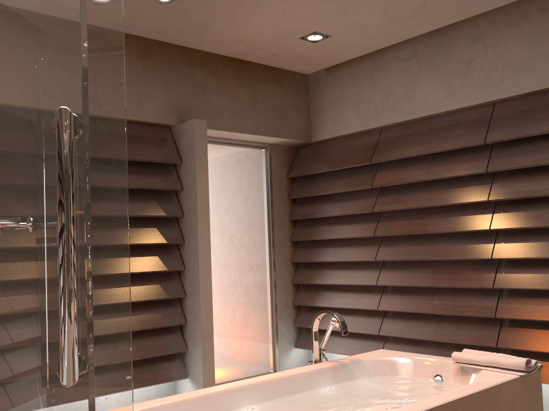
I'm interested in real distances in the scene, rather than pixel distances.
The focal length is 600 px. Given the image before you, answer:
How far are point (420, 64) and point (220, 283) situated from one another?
2.30 metres

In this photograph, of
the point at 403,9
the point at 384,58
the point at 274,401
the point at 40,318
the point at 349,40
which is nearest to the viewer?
the point at 40,318

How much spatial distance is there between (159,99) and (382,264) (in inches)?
81.9

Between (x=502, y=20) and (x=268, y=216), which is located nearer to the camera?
(x=502, y=20)

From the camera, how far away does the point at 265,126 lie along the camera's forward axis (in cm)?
493

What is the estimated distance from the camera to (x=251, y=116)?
4838mm

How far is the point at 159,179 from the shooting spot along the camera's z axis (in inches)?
165

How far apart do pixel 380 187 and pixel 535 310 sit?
154cm

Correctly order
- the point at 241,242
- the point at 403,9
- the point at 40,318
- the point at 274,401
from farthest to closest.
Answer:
the point at 241,242, the point at 403,9, the point at 274,401, the point at 40,318

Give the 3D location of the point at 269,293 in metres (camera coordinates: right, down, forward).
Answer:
(-0.05, 0.77, 5.17)

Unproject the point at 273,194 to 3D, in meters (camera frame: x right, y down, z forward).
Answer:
(0.00, -0.09, 5.26)

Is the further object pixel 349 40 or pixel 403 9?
pixel 349 40

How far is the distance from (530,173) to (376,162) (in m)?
1.21

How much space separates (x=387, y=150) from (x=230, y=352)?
2053mm

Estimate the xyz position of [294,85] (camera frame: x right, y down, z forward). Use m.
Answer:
(0.18, -1.03, 5.17)

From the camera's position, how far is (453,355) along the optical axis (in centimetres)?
273

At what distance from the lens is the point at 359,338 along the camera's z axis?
4.76 meters

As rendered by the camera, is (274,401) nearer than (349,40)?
Yes

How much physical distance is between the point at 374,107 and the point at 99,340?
4037 millimetres

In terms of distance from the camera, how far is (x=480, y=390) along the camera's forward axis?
2.25 meters

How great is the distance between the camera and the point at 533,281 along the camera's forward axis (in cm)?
361

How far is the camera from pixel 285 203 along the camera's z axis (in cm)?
534

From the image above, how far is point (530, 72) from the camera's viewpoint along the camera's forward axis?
3.72 m
